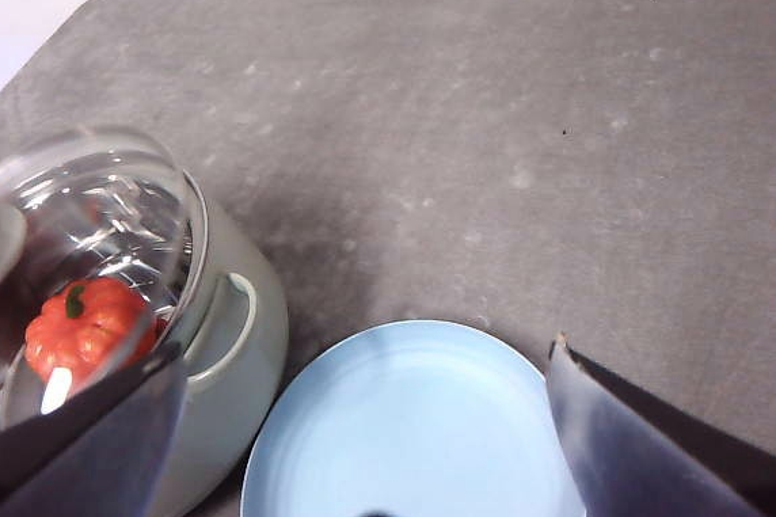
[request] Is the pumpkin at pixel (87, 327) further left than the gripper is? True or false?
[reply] true
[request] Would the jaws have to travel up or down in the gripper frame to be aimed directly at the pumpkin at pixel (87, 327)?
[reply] down
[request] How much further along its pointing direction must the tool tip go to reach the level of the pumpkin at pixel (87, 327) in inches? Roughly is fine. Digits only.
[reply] 9
